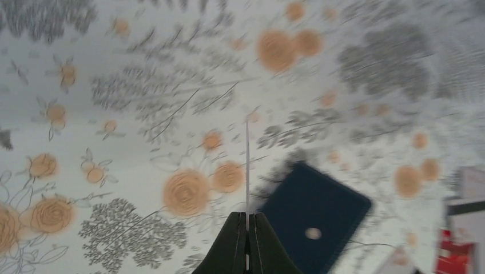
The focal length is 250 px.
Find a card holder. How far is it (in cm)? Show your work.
Position in the image: (314, 209)
Endpoints: (272, 194), (346, 242)
Apparent size = sqrt((346 - 272)**2 + (242 - 194)**2) = 88 px
Real size ~ 7.4 cm
Depth = focal length * real size / apparent size = 250 * 7.4 / 88 = 21.0 cm
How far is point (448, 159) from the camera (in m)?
0.317
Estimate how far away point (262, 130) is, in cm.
25.1
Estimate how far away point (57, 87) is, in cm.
20.5
